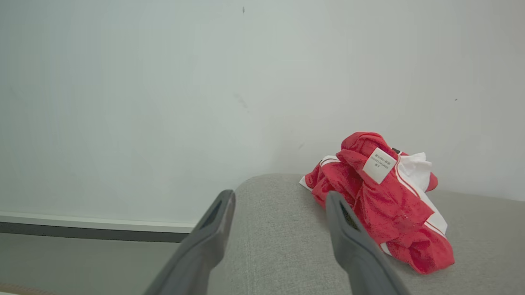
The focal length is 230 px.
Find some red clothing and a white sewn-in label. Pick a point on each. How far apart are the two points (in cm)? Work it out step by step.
Red clothing: at (388, 216), depth ≈ 24.5 cm
White sewn-in label: at (379, 165), depth ≈ 24.7 cm
Gap in the image plane ≈ 5.6 cm
Depth gap = 24.7 - 24.5 = 0.2 cm
Total distance = √(gap in the image plane² + depth gap²) = √(5.6² + 0.2²) = 5.6 cm
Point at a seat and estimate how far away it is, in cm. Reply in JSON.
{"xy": [288, 278], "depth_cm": 25.2}
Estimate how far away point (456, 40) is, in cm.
50.7
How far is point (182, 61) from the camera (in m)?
0.440
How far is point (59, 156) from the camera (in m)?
0.490
